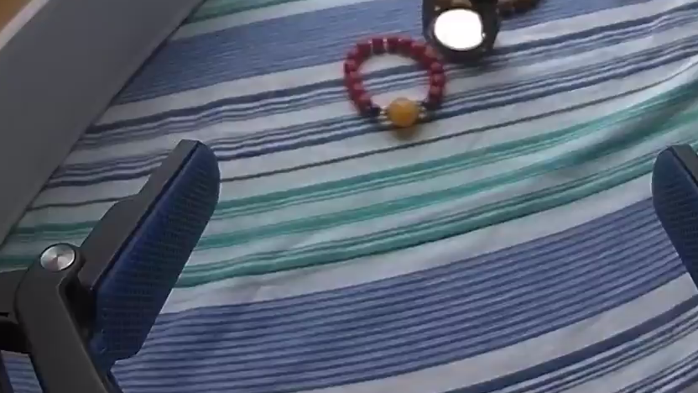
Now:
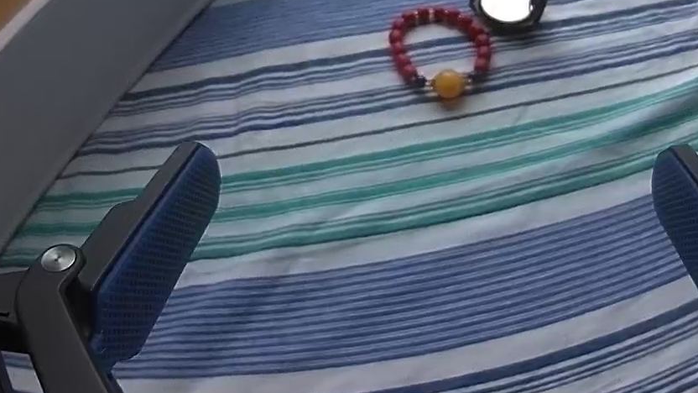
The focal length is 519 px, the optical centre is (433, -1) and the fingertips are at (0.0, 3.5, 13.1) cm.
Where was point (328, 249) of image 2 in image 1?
[289, 277]
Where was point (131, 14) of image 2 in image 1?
[93, 48]
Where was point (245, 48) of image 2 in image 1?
[205, 80]
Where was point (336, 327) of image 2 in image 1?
[300, 353]
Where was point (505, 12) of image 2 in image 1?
[458, 39]
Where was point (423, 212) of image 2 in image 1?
[381, 239]
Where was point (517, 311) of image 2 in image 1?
[476, 333]
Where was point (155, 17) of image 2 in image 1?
[117, 50]
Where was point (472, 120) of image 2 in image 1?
[427, 147]
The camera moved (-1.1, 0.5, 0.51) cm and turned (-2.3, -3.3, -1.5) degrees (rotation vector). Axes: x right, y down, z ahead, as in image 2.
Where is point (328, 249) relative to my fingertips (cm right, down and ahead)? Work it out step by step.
In image 1: (289, 277)
Lens distortion: too large to triangulate
Depth by eye ≈ 24.0 cm
Right of the camera ≈ -5.4 cm
Down from the camera ≈ 12.8 cm
From the fingertips = (right, down, depth) - fingertips = (-5.4, 12.8, 24.0) - (0.0, 3.5, 13.1) = (-5.4, 9.3, 10.9) cm
Between the fingers? no
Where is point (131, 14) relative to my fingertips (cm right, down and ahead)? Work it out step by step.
In image 1: (93, 48)
Lens distortion: too large to triangulate
Depth by eye ≈ 29.3 cm
Right of the camera ≈ -19.4 cm
Down from the camera ≈ 1.0 cm
From the fingertips = (right, down, depth) - fingertips = (-19.4, 1.0, 29.3) - (0.0, 3.5, 13.1) = (-19.4, -2.5, 16.2) cm
Between the fingers? no
